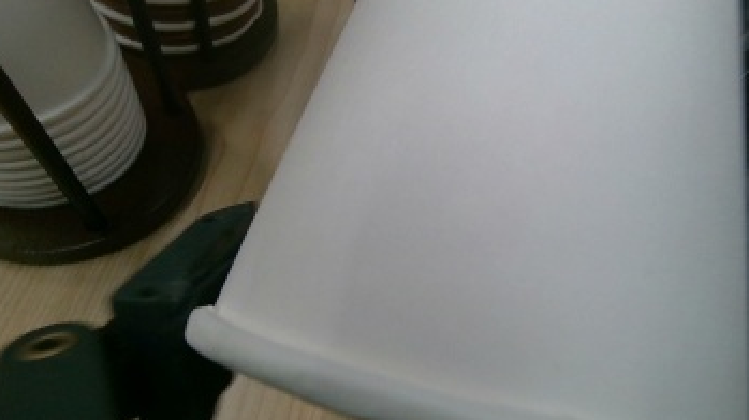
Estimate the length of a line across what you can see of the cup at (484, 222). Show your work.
True span ~ 7.7 cm
Opposite edges: (254, 222), (747, 222)
Span in the image = 747 - 254 = 493 px
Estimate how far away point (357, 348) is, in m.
0.06
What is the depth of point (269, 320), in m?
0.07
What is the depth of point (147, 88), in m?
0.22
